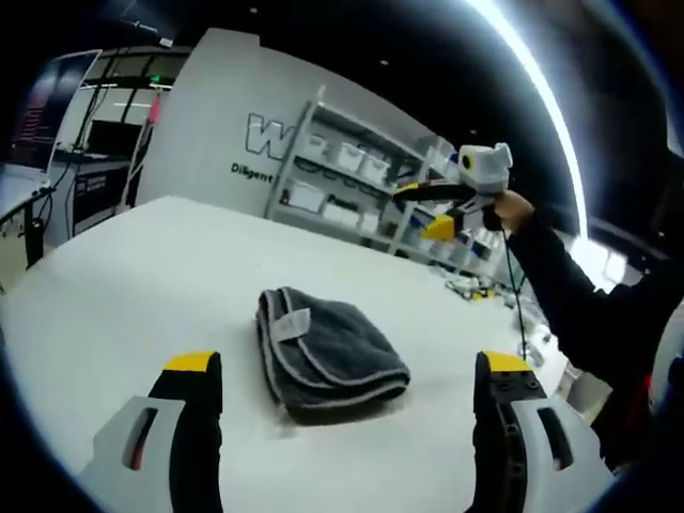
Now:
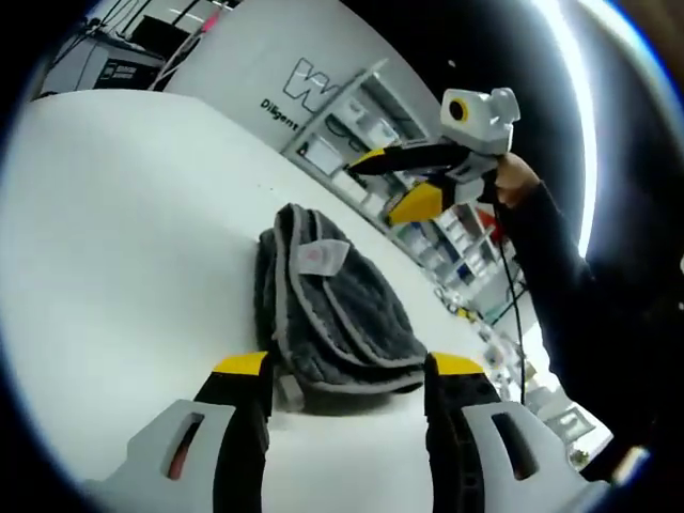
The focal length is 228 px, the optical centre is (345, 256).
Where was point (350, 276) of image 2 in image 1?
[322, 328]
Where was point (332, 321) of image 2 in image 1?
[305, 365]
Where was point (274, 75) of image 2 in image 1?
[231, 139]
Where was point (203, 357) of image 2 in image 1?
[235, 405]
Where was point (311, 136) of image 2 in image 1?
[287, 182]
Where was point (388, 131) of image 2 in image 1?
[354, 152]
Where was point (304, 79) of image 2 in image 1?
[260, 132]
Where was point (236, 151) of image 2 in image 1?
[220, 239]
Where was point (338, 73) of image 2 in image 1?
[288, 114]
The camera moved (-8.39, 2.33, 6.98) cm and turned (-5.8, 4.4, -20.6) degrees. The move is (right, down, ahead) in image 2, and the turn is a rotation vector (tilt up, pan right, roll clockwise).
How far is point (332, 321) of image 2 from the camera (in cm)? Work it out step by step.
Same point in image 1: (305, 365)
Lens distortion: too large to triangulate
Estimated depth ≈ 15.1 cm
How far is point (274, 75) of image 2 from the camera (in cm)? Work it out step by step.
Same point in image 1: (231, 139)
Lens distortion: too large to triangulate
Estimated depth ≈ 179.7 cm
